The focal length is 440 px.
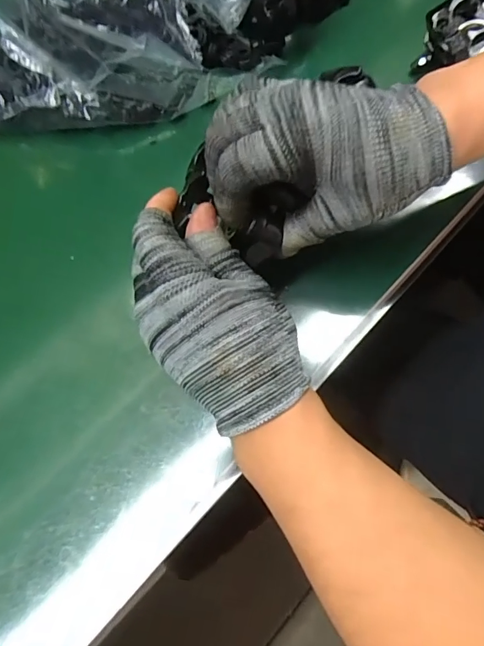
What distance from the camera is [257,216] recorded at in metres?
0.264

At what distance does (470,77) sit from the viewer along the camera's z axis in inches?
8.41

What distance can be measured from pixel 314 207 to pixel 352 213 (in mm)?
24

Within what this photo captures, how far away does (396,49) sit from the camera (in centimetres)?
63.8

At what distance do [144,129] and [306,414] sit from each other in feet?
0.950

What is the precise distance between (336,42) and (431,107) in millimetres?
537

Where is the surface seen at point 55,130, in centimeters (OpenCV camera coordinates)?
(-16.0, -17.0, 38.5)

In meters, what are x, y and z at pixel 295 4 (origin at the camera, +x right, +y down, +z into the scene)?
(0.046, -0.274, 0.346)

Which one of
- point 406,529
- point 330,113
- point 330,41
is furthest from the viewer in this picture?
point 330,41

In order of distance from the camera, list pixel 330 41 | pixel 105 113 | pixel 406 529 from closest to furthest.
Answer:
pixel 406 529 < pixel 105 113 < pixel 330 41

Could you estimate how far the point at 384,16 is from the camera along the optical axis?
0.580 m

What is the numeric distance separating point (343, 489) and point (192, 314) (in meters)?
0.117

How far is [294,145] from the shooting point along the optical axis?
20.9cm

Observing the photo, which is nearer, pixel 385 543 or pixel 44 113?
pixel 385 543

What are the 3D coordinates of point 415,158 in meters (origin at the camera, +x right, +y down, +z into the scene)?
(0.093, -0.088, 0.217)

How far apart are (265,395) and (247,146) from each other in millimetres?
128

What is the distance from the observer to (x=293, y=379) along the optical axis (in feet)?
0.787

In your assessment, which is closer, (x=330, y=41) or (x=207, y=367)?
(x=207, y=367)

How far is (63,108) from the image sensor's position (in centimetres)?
36.5

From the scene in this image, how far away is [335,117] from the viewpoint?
0.673 ft

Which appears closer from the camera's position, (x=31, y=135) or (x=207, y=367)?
(x=207, y=367)

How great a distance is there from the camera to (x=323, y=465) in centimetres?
23.2

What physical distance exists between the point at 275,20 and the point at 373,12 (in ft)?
1.101
